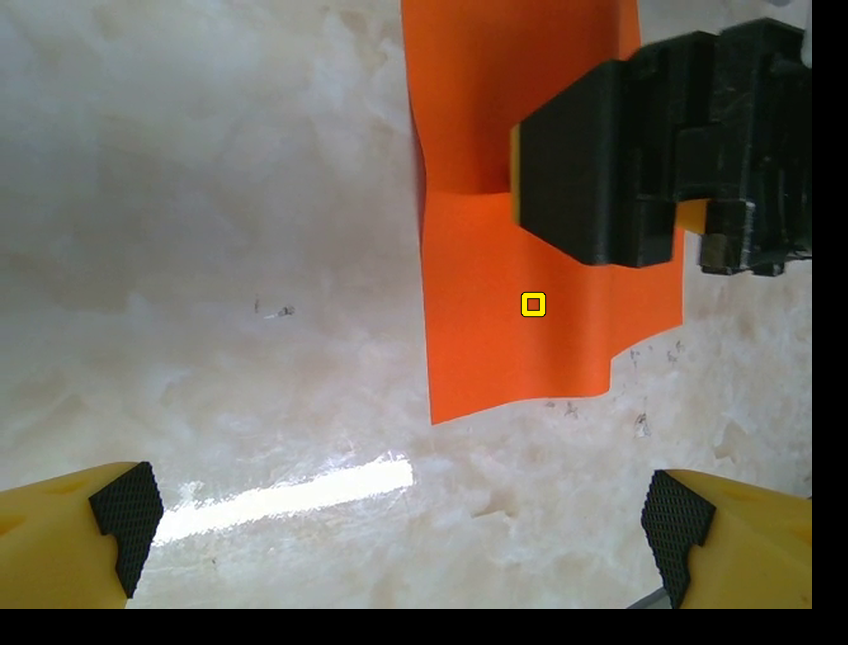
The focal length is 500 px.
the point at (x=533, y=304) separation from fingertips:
15 cm.
